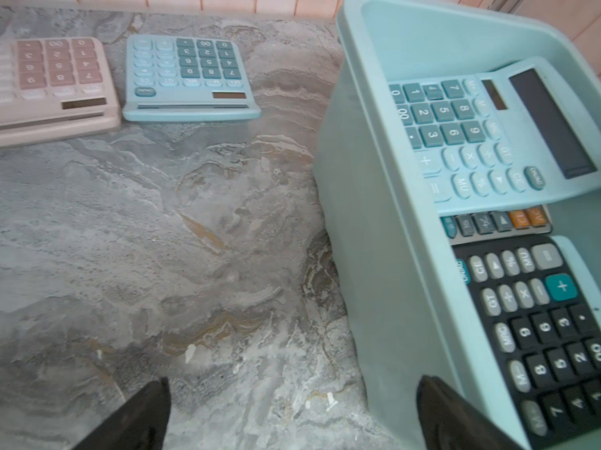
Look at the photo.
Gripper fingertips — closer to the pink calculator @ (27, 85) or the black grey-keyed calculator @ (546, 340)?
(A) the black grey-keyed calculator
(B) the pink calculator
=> (A) the black grey-keyed calculator
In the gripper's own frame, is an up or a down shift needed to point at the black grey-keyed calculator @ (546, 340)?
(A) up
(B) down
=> (B) down
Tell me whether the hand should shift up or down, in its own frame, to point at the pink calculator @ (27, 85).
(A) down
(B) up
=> (B) up
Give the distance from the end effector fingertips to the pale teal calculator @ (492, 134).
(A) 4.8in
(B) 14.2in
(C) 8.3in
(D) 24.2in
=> (C) 8.3in
